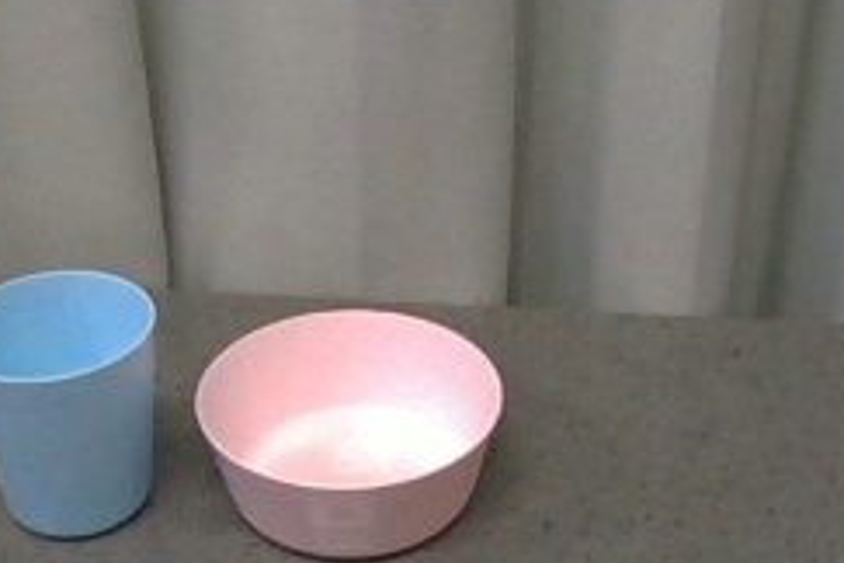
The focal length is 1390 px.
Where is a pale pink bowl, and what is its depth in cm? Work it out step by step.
Location: (345, 422)
Opposite edges: (206, 434), (491, 434)
Size in pixels = 491 - 206 = 285 px
True size ≈ 11.1 cm
Distance = focal length × true size / size in pixels = 1390 × 11.1 / 285 = 54.1 cm
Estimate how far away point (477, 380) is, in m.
0.559
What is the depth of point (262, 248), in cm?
69.1
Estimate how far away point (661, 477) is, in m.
0.567
